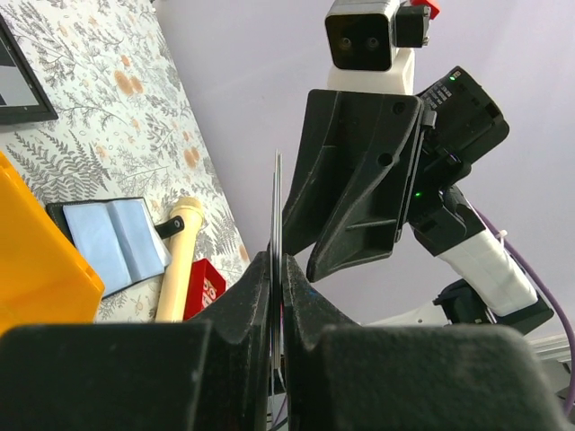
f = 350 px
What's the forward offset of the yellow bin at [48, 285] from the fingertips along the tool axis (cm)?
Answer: 4.0
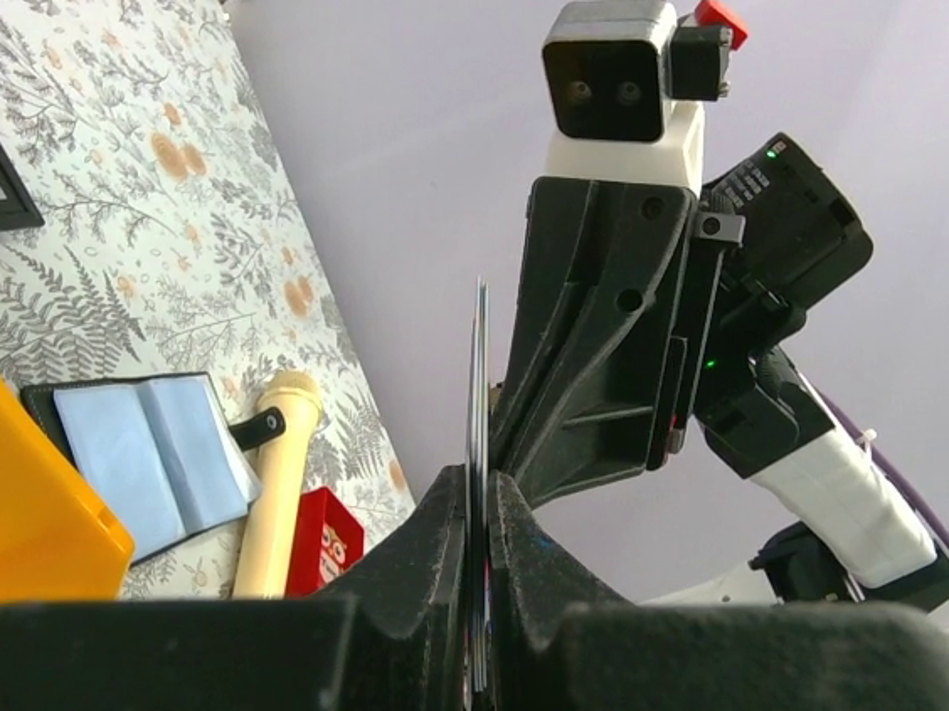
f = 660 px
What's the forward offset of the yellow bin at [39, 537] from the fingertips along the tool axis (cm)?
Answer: 3.5
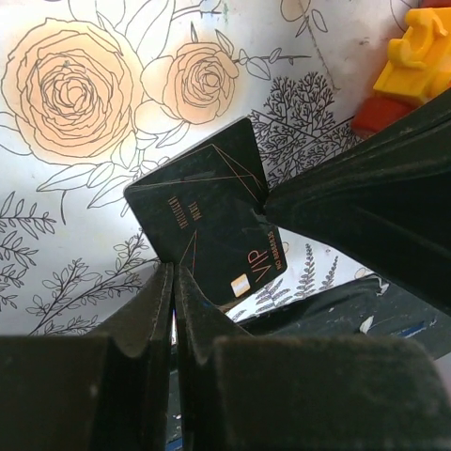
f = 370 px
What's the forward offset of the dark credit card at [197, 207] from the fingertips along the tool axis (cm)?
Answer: 1.6
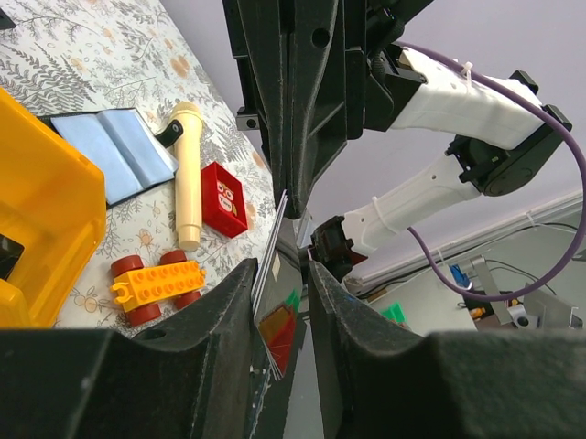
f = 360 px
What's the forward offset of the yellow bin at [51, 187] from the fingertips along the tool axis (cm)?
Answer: 10.6
